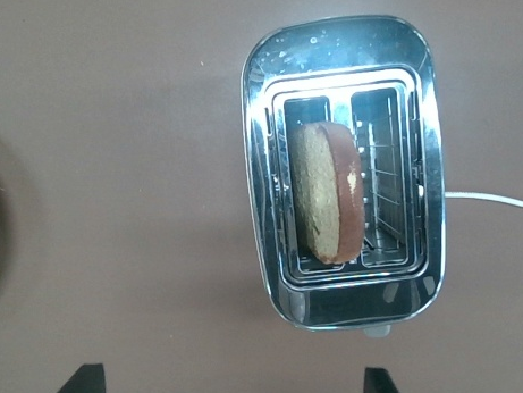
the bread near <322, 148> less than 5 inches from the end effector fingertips No
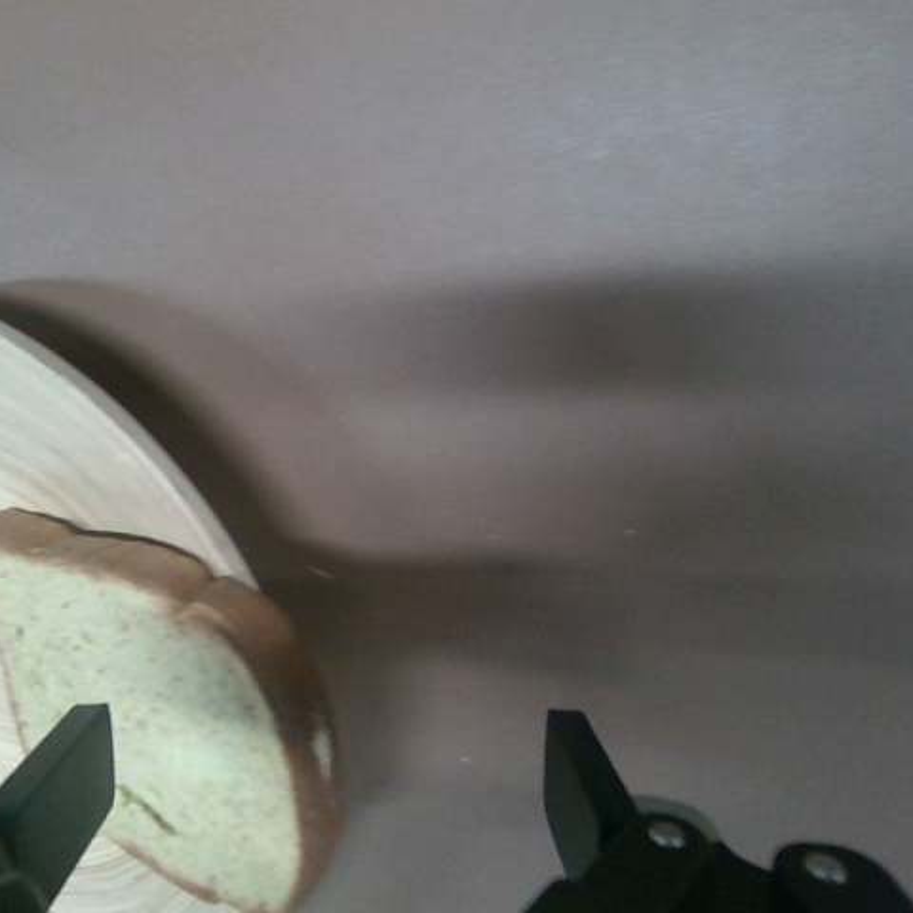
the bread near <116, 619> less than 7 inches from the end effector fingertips Yes
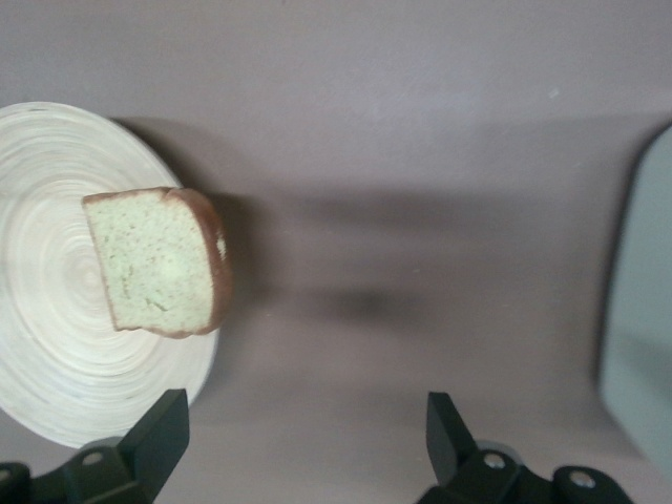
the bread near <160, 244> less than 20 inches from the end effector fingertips Yes
